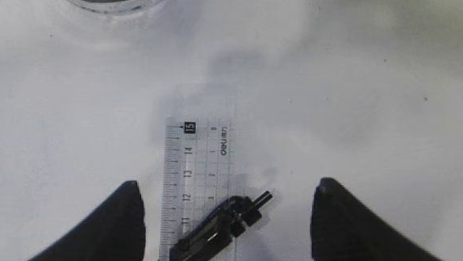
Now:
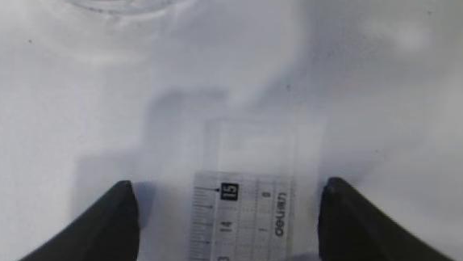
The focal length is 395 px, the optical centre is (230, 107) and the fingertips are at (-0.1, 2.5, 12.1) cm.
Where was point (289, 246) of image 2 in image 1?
[230, 161]
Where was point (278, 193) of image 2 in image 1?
[221, 127]
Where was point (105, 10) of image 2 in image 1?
[102, 11]
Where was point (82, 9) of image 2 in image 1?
[87, 11]
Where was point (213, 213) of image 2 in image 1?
[179, 142]
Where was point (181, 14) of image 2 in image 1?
[153, 15]
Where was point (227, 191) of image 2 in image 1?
[188, 127]
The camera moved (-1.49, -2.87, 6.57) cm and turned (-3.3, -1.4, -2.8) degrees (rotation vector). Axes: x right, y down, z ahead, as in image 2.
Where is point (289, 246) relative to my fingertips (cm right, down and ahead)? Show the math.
Match in image 1: (230, 161)
Lens distortion: small
Corrected for the turn = (230, 161) rotated by (3.3, 1.4, 2.8) degrees = (238, 138)
Parallax in y = 138 - 246 = -108 px
Pixels from centre = 138 - 107 = 31 px
Depth = (focal length * move down - pixels from centre * move ahead) / parallax = (395 * (-2.87) - 31 * 6.57) / (-108) = (-1133.65 - 203.67) / (-108) = -1337.32 / (-108) = 12.4 cm
Right of the camera = (x - centre x) * depth / focal length = (289 - 230) * 12.4 / 395 = 1.9 cm
Down from the camera = (y - centre y) * depth / focal length = (246 - 107) * 12.4 / 395 = 4.4 cm
From the fingertips = (right, down, depth) - fingertips = (1.9, 4.4, 12.4) - (-0.1, 2.5, 12.1) = (2.0, 1.9, 0.3) cm
Would the fingertips close on that exact spot? maybe
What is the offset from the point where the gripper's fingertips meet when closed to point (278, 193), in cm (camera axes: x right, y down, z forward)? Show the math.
Match in image 1: (221, 127)
Lens distortion: small
Corrected for the turn = (221, 127) rotated by (3.3, 1.4, 2.8) degrees = (230, 104)
Parallax in y = 104 - 193 = -89 px
Pixels from centre = 104 - 107 = -3 px
Depth = (focal length * move down - pixels from centre * move ahead) / parallax = (395 * (-2.87) - (-3) * 6.57) / (-89) = (-1133.65 - (-19.71)) / (-89) = -1113.94 / (-89) = 12.5 cm
Right of the camera = (x - centre x) * depth / focal length = (278 - 230) * 12.5 / 395 = 1.5 cm
Down from the camera = (y - centre y) * depth / focal length = (193 - 107) * 12.5 / 395 = 2.7 cm
From the fingertips = (right, down, depth) - fingertips = (1.5, 2.7, 12.5) - (-0.1, 2.5, 12.1) = (1.6, 0.2, 0.4) cm
Would the fingertips close on that exact spot? yes
